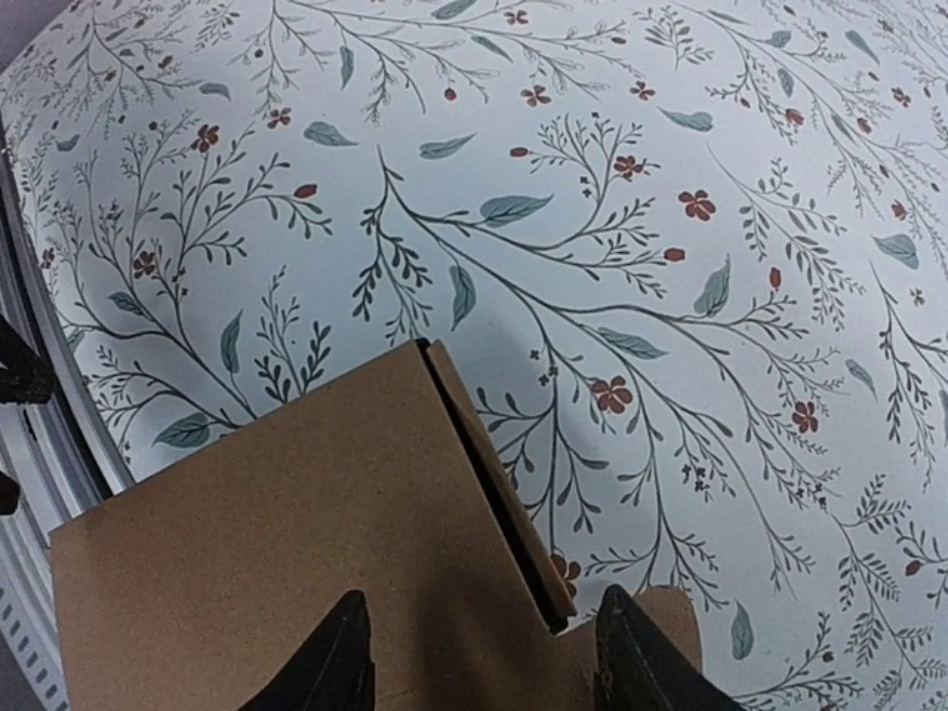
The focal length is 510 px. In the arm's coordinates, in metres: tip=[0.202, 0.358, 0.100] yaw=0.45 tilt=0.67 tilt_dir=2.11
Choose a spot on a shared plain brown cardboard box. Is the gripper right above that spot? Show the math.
Shared plain brown cardboard box: at (371, 488)
Spot straight below the gripper: (487, 593)
Offset right in the picture ≈ -0.031 m
Offset up in the picture ≈ 0.025 m
Picture right, in the arm's axes = (cos(yaw), sin(yaw)) = (cos(0.45), sin(0.45)) = (0.900, 0.435)
Picture up, in the arm's axes = (-sin(yaw), cos(yaw)) = (-0.435, 0.900)
Move = offset right × picture right + offset up × picture up = -0.031 × (0.900, 0.435) + 0.025 × (-0.435, 0.900) = (-0.039, 0.009) m
Goal = tip + move = (0.202, 0.358) + (-0.039, 0.009) = (0.163, 0.367) m
Length of the move = √((-0.039)² + 0.009²) = 0.040 m
Lined up (within 0.02 m)? 0.040 ≥ 0.02, so no
